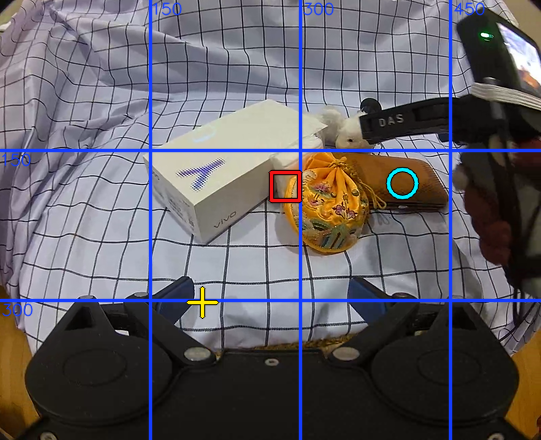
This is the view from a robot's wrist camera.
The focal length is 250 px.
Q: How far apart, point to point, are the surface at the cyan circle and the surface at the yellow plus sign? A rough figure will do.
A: 24cm or so.
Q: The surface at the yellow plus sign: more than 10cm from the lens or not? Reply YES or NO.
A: YES
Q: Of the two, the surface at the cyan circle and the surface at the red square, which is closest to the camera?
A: The surface at the red square is the nearer one.
